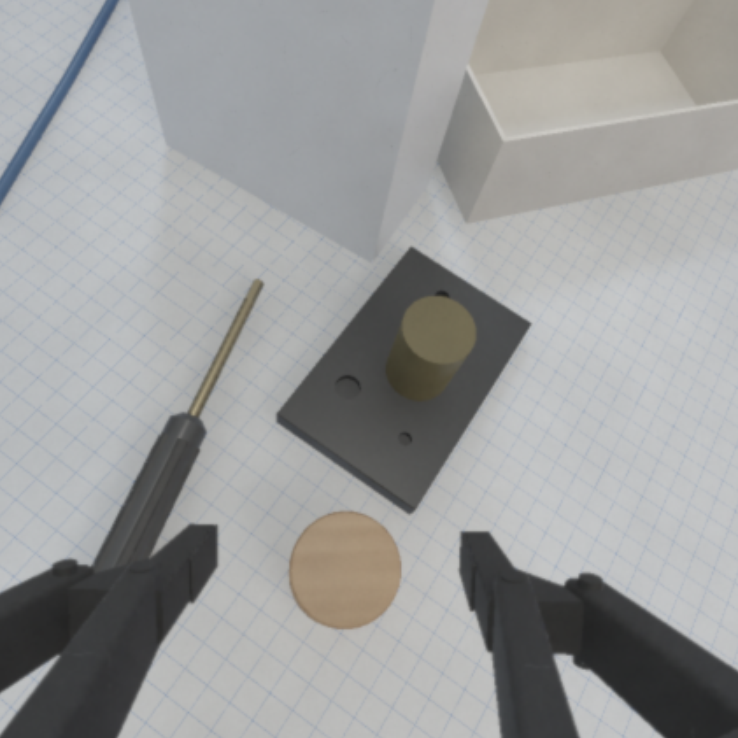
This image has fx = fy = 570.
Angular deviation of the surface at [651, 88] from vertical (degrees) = 90
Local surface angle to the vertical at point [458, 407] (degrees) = 90
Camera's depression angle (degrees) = 66
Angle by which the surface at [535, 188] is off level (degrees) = 90
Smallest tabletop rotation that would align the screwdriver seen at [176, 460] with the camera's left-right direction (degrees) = 71
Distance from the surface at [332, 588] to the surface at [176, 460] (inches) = 3
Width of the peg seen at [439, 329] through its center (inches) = 1
